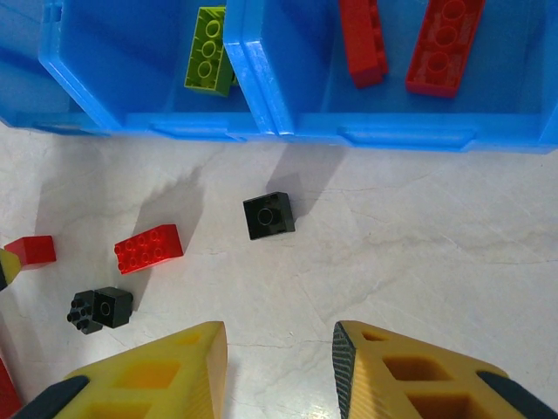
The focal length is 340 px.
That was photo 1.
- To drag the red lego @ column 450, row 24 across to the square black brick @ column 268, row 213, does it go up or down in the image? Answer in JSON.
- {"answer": "down"}
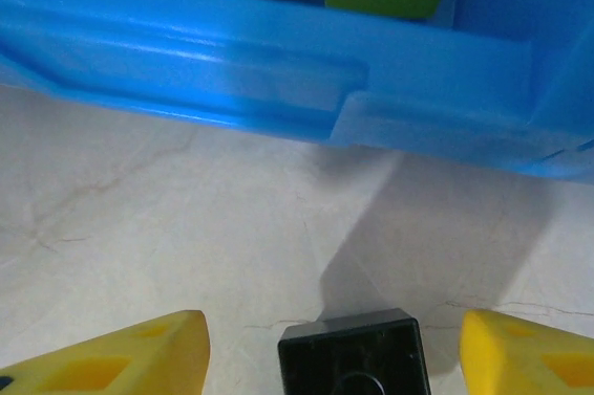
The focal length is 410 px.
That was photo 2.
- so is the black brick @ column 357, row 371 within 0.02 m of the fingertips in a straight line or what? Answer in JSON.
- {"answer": true}
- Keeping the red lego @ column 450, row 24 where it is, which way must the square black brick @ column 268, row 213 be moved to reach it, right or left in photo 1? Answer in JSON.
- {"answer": "right"}
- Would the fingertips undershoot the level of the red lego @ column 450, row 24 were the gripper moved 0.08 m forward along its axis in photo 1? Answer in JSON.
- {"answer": true}
